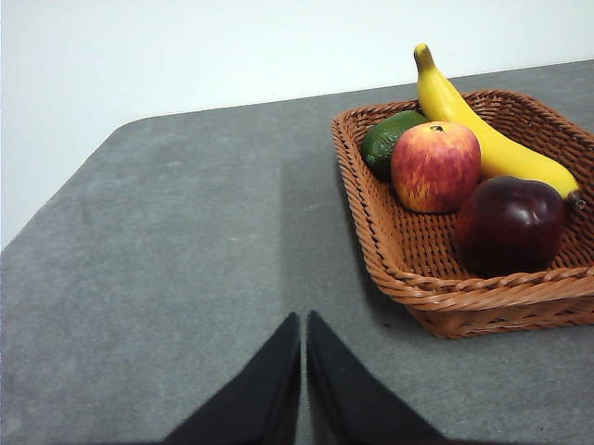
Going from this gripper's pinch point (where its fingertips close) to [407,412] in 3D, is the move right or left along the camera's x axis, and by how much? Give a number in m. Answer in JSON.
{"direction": "right", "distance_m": 0.017}

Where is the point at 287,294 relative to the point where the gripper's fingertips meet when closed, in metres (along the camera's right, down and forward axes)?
(-0.013, 0.022, 0.181)

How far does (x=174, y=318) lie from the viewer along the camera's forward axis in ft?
0.972

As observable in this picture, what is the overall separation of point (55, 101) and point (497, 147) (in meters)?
0.666

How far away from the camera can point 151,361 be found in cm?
26.7

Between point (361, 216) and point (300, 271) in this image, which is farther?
point (300, 271)

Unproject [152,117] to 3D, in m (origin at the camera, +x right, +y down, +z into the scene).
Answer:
(-0.255, -0.179, 0.712)

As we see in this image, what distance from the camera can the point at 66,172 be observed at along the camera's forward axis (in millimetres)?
749

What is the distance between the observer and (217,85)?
2.254 feet

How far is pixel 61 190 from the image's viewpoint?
1.632 ft

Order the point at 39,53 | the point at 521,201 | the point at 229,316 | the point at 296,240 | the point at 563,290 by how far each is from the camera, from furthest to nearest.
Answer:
the point at 39,53
the point at 296,240
the point at 229,316
the point at 521,201
the point at 563,290

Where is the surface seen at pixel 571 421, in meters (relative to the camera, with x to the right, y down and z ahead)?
(0.130, 0.097, 0.206)

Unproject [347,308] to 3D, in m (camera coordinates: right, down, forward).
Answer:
(0.030, 0.058, 0.286)

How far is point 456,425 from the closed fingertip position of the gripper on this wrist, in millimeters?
135

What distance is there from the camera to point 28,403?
0.818 feet

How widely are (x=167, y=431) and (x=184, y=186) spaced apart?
0.964ft

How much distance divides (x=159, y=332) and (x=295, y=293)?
97mm

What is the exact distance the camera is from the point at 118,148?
0.603 m

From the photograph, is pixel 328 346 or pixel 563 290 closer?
pixel 328 346

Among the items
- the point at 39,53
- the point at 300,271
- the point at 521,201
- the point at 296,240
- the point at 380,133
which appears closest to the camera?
the point at 521,201

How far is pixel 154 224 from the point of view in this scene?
16.03 inches

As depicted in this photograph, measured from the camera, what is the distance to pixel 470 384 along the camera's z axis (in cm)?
22.9

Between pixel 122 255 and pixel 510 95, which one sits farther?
pixel 510 95

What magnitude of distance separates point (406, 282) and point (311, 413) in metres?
0.086

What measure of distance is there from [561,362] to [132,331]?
266 millimetres

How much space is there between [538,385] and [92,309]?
29.6 cm

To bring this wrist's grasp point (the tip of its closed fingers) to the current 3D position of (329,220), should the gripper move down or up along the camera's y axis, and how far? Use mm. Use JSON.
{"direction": "up", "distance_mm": 32}
